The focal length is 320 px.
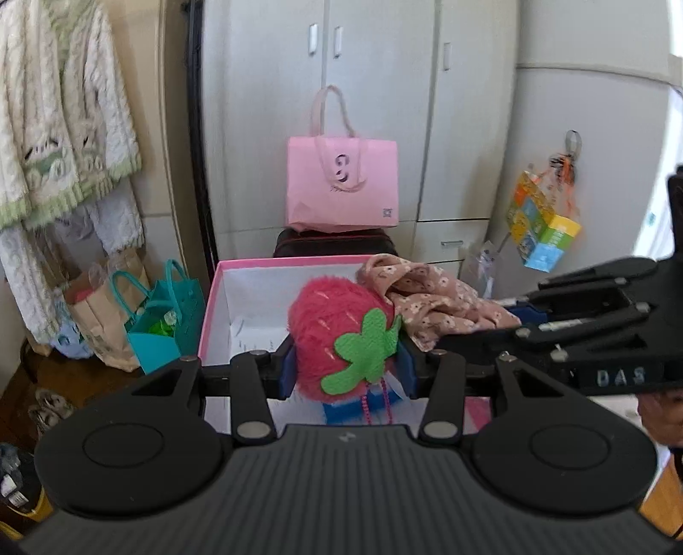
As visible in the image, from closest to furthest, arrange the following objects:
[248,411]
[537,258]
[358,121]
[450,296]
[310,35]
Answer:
[248,411]
[450,296]
[310,35]
[537,258]
[358,121]

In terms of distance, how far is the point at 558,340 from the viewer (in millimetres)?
111

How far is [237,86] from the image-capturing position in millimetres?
767

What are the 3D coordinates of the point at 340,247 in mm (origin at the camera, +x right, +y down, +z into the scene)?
(-10, -45, 899)

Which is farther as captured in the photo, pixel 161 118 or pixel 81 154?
pixel 161 118

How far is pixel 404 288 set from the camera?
0.520 feet

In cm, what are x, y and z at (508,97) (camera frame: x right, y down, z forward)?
(60.6, -61.1, 94.8)

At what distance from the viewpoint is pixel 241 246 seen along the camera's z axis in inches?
40.61

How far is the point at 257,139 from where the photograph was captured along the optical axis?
86.5 centimetres

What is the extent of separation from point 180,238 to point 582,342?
47.58 inches

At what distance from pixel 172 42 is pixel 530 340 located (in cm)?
120.3

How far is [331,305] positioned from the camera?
134 mm

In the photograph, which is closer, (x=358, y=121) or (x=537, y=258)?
(x=537, y=258)

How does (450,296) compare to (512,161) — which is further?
(512,161)

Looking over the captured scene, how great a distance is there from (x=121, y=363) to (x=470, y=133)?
1442mm

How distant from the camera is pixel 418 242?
119.1cm

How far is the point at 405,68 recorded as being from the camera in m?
0.839

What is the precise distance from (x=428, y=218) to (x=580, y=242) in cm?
56.1

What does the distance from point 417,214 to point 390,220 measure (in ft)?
0.846

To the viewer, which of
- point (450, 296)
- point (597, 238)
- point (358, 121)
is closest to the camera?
point (450, 296)

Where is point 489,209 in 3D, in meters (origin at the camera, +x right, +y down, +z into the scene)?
(0.590, -0.219, 1.189)

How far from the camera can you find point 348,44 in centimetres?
76.9

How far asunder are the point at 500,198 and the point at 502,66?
52.6 cm
